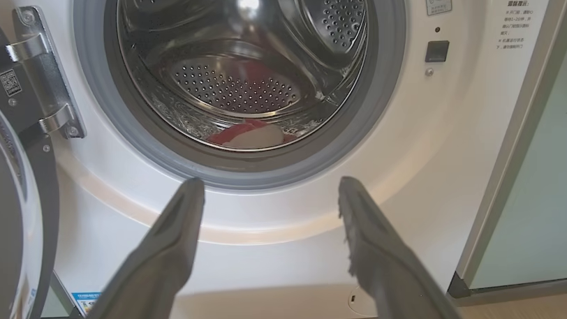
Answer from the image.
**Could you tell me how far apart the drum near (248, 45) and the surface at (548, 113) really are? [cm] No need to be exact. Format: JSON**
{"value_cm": 36}

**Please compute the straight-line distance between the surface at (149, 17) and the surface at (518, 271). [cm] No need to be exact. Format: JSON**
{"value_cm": 66}

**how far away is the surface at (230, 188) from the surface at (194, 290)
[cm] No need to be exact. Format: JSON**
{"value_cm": 20}

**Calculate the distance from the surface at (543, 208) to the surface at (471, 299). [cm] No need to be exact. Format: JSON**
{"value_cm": 26}

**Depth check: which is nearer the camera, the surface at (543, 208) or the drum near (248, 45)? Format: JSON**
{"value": "drum near (248, 45)"}

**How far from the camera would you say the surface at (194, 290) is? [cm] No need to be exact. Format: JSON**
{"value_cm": 54}

